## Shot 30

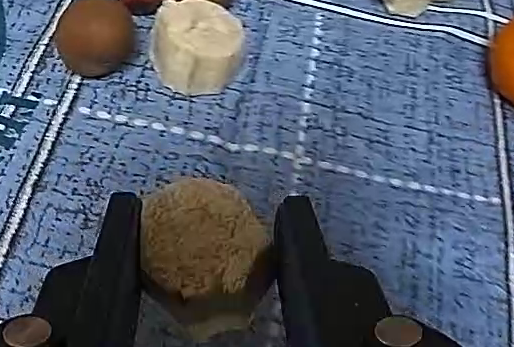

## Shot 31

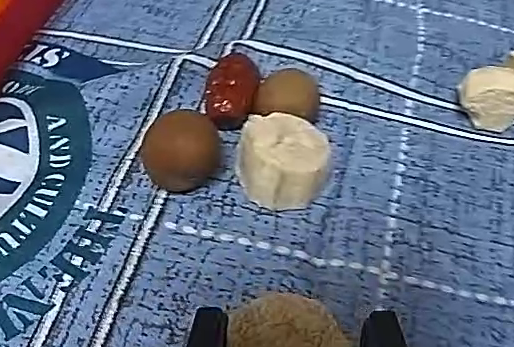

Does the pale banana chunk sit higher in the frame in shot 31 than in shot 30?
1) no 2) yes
1) no
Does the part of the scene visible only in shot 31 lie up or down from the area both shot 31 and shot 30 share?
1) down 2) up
2) up
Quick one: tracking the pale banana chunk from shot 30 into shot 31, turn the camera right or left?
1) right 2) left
1) right
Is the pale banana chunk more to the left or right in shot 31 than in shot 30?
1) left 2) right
2) right
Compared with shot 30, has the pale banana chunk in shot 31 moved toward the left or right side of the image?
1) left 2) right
2) right
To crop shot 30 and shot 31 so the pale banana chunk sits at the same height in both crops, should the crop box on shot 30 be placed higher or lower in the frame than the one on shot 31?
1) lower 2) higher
2) higher
